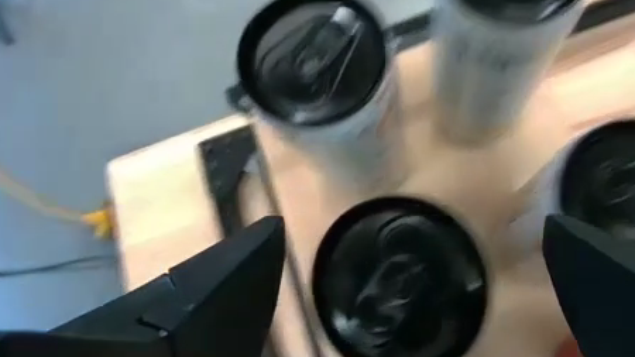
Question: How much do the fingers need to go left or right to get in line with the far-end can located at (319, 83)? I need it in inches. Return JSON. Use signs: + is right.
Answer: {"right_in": -1.2}

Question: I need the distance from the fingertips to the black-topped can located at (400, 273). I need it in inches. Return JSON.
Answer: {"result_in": 1.1}

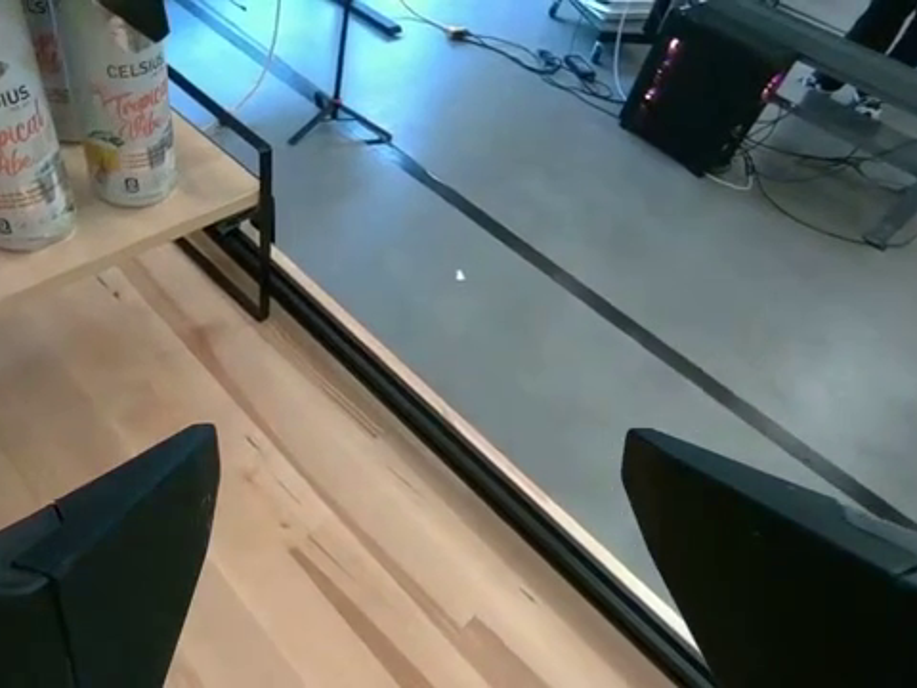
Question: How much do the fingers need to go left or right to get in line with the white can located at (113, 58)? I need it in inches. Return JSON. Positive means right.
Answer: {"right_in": -6.4}

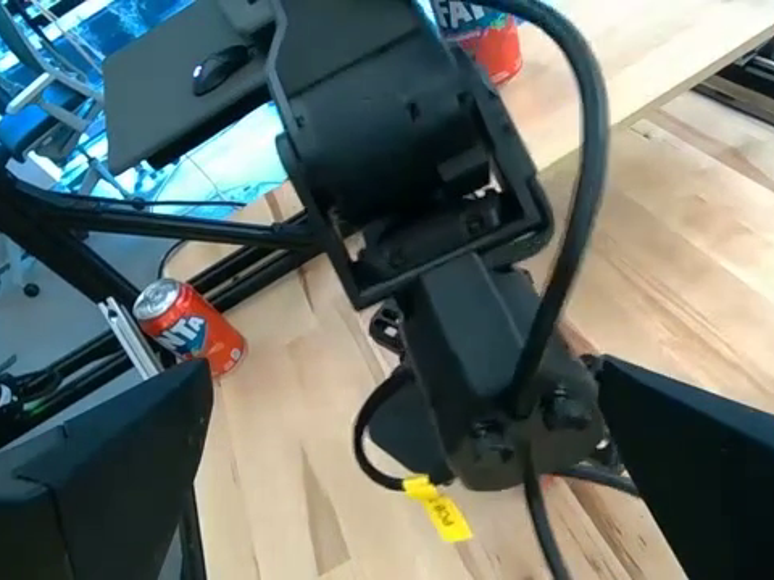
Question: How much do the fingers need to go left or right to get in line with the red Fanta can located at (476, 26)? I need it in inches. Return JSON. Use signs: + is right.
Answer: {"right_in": 3.0}

